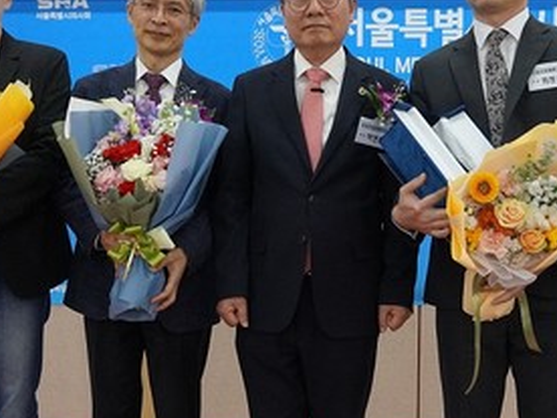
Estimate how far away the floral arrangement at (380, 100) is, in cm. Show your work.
Edge pixels: (359, 94), (408, 94)
Real size ≈ 12.1 cm
Apparent size = 408 - 359 = 49 px
Focal length ≈ 910 px
Distance = focal length × real size / apparent size = 910 × 12.1 / 49 = 224.7 cm
